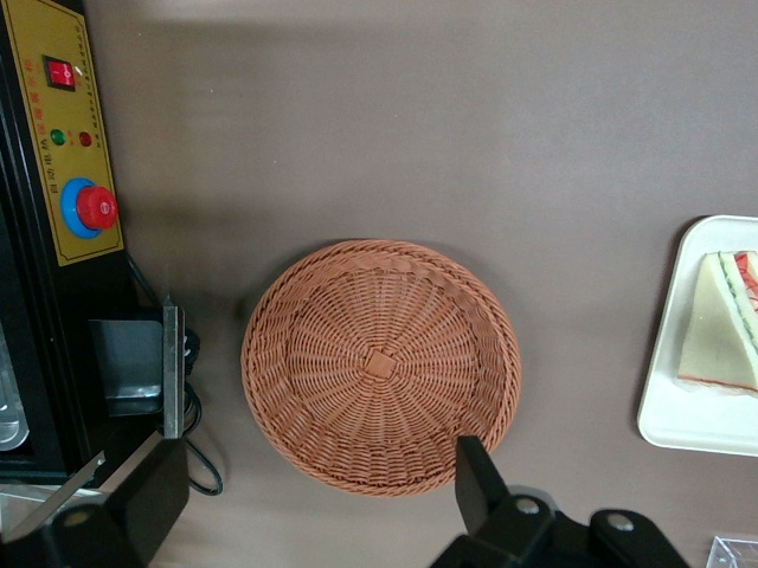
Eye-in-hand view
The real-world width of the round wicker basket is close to 28.8cm.
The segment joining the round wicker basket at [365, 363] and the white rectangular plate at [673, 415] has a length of 35.7cm.
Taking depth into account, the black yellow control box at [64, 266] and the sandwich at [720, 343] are 63.3cm apart.
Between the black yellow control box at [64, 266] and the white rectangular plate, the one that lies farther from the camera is the white rectangular plate.
